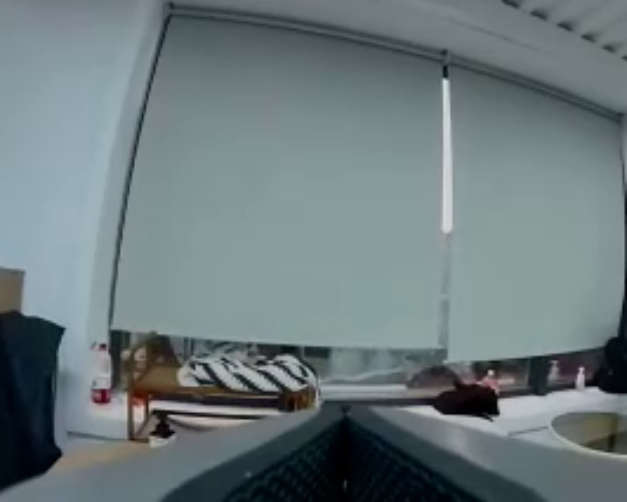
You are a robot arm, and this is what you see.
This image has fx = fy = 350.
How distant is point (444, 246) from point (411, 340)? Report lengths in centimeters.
Close to 55.9 cm.
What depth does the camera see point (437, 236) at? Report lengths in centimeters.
Estimated at 191.6 cm.
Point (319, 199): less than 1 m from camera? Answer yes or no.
no
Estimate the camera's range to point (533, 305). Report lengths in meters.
The depth is 2.010 m.
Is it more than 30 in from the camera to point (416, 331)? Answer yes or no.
yes
